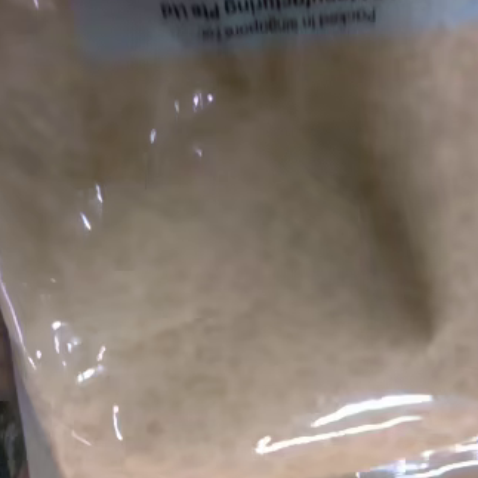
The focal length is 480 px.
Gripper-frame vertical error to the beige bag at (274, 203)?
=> up by 3.9 cm
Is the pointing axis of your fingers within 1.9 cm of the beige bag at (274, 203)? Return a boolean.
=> false
